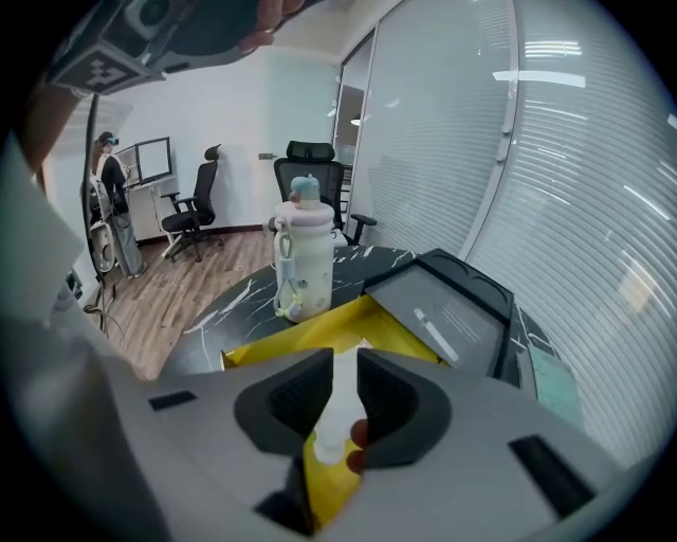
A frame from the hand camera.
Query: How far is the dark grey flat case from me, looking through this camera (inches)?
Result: 8.2 in, roughly.
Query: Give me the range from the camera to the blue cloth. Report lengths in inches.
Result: I can't answer that: there isn't a blue cloth in the photo.
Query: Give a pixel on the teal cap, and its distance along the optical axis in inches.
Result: x=305, y=190, 5.8 in
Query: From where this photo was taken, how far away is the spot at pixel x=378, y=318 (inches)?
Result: It's roughly 10.1 in from the lens.
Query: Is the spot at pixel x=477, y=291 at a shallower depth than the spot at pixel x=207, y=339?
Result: No
